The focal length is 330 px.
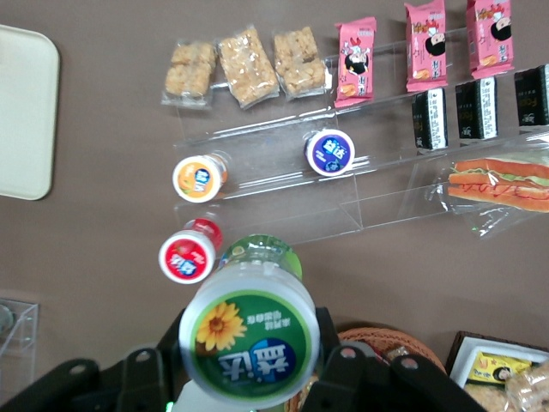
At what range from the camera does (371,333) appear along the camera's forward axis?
0.566m

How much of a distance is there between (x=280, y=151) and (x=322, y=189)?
0.318 ft

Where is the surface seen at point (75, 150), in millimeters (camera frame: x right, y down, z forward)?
(-340, -94, 549)

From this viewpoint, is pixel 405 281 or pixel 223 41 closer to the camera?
pixel 223 41

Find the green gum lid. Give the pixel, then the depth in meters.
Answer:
(253, 336), 0.125 meters

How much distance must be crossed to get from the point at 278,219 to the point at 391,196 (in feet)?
0.651

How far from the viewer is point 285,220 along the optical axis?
0.574 metres

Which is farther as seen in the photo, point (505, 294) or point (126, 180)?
point (505, 294)

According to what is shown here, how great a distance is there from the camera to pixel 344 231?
0.579 metres

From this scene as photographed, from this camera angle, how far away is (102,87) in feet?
1.747

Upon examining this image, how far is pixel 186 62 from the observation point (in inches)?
19.38

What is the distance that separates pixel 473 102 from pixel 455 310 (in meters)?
0.390

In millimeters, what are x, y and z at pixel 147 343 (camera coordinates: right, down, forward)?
(-245, 256, 613)

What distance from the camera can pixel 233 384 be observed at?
0.127 metres

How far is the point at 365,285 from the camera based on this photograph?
0.599m

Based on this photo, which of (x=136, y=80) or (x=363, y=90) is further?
(x=136, y=80)

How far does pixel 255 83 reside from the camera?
19.16 inches

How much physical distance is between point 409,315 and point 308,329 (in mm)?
562
